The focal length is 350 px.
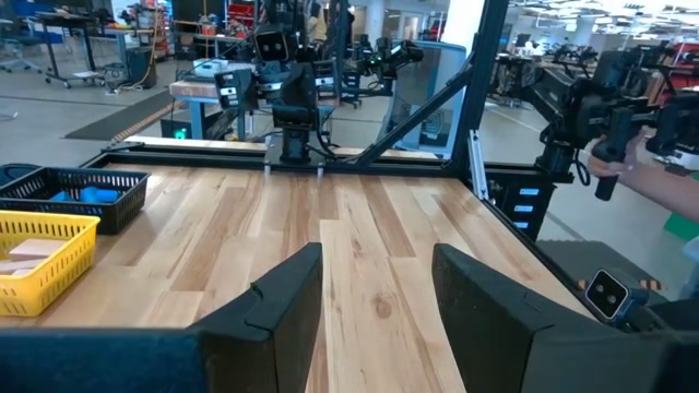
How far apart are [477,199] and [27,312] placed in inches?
26.67

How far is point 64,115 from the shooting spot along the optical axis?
347.2 centimetres

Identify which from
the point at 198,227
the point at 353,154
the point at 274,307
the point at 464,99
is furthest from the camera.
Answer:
the point at 353,154

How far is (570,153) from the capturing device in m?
0.800

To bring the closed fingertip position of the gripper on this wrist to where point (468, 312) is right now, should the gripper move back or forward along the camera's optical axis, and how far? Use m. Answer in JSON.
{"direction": "back", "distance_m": 0.025}

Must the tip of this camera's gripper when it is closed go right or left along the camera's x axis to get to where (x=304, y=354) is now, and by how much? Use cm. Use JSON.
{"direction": "left", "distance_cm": 2.1}

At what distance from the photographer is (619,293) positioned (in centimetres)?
38.4

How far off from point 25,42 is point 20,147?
2.328 meters

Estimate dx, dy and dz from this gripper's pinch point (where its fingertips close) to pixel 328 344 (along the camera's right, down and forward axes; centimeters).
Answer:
(-3.4, 12.3, 23.6)

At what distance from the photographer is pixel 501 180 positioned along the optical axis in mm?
801

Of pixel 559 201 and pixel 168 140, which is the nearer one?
pixel 168 140

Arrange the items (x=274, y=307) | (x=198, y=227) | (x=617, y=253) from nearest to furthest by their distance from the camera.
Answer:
(x=274, y=307) → (x=198, y=227) → (x=617, y=253)

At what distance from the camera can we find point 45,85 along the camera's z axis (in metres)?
4.420

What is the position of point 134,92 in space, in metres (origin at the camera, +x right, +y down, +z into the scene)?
(-2.833, -1.400, 4.568)

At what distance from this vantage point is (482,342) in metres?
0.079

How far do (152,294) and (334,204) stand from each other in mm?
320

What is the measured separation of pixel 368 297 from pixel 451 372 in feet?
0.397

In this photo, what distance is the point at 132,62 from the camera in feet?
13.490

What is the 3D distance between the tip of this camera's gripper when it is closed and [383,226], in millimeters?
459

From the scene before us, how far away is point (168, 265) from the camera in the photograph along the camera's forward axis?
43.0 centimetres

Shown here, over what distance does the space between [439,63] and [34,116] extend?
12.427ft

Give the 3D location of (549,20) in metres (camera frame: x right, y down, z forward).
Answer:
(2.085, -1.894, 3.692)

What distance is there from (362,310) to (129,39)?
481.0 centimetres

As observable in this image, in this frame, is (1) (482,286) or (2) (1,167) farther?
(2) (1,167)

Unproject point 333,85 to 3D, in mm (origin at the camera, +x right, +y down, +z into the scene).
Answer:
(-29, -179, 556)

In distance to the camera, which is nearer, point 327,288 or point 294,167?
point 327,288

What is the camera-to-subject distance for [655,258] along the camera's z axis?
2275mm
